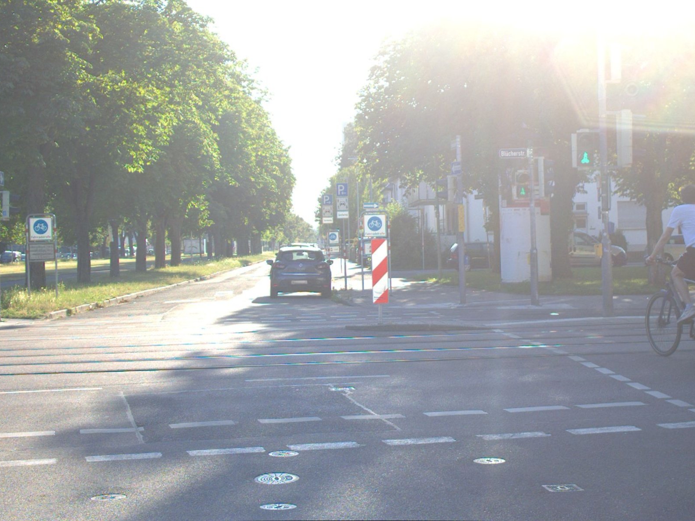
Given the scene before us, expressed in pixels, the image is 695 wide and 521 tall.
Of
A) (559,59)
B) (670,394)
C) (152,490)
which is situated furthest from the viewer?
(559,59)

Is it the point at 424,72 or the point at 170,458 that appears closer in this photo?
the point at 170,458

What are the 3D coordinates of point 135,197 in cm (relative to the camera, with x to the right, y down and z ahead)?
(-1017, -299, 7155)

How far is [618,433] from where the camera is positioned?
11024 millimetres

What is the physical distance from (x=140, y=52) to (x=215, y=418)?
33.3 meters

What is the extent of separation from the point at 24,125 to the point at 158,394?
87.4 ft

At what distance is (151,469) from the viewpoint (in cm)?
987

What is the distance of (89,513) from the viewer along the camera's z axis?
8495 mm

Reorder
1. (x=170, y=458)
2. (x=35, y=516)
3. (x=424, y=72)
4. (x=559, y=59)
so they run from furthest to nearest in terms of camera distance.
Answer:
1. (x=424, y=72)
2. (x=559, y=59)
3. (x=170, y=458)
4. (x=35, y=516)

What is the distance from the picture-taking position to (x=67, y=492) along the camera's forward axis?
358 inches

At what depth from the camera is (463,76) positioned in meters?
42.8

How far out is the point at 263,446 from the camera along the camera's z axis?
10758mm

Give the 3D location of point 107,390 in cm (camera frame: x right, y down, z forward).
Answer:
(-235, 127, 1460)

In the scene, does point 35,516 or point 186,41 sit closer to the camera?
point 35,516

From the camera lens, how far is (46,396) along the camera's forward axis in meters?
14.2

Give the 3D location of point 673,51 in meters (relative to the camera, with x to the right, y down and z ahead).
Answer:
(7.22, -4.60, 32.93)

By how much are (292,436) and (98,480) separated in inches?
83.6

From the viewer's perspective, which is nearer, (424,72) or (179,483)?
(179,483)

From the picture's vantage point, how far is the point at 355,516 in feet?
27.1

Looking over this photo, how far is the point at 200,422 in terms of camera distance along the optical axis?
1207cm

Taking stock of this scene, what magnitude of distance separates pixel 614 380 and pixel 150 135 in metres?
41.3

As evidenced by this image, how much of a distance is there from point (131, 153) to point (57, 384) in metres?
37.0

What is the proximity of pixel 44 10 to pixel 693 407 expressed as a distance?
1090 inches
